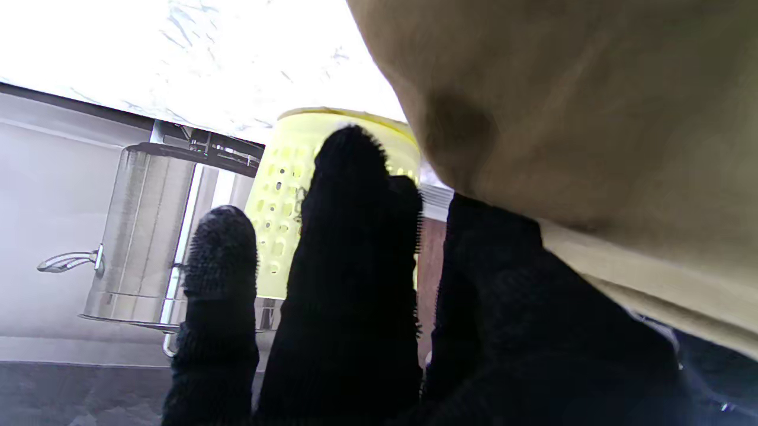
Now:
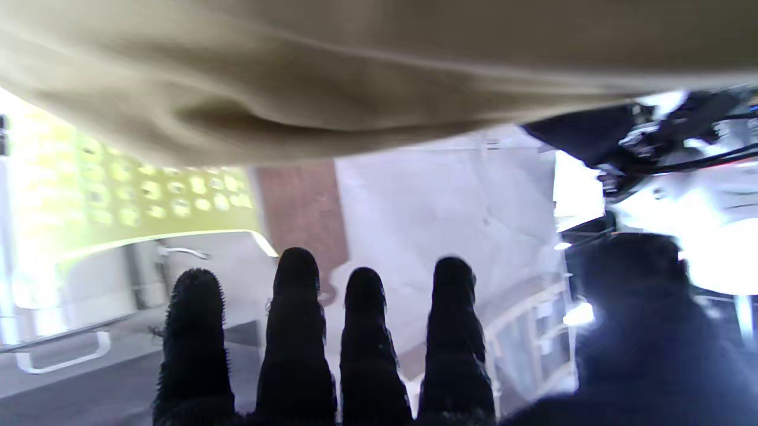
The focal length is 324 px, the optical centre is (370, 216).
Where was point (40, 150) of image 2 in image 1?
[284, 199]
